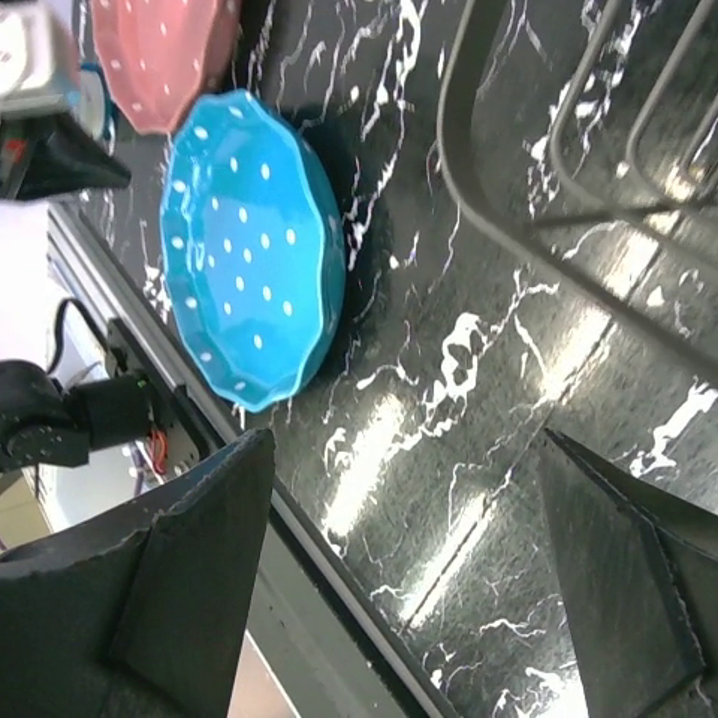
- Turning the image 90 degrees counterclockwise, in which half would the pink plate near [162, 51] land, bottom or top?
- Bottom
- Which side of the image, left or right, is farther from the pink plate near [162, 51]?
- Right
